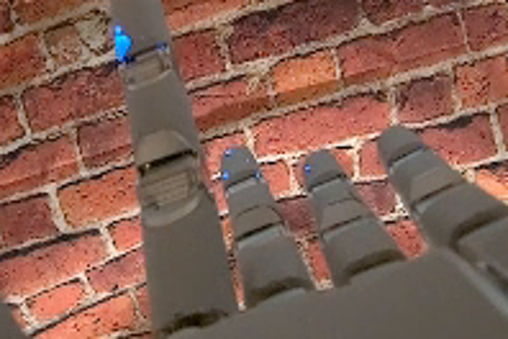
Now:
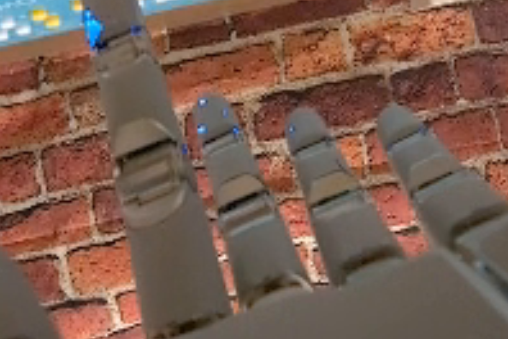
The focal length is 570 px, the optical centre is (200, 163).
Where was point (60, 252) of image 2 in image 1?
[50, 190]
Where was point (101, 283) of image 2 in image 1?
[93, 215]
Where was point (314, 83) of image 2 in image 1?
[284, 1]
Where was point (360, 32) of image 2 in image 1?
out of view
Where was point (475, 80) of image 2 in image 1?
out of view
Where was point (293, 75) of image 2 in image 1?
out of view
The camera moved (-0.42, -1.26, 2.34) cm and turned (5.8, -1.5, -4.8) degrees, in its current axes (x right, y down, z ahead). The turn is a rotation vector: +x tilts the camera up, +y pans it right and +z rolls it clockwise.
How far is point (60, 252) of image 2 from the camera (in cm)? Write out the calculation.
In image 1: (50, 190)
Lens distortion: small, but non-square pixels can throw off triangulation
Depth ≈ 79.4 cm
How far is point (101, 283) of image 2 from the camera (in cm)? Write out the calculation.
In image 1: (93, 215)
Lens distortion: small, but non-square pixels can throw off triangulation
Depth ≈ 78.7 cm
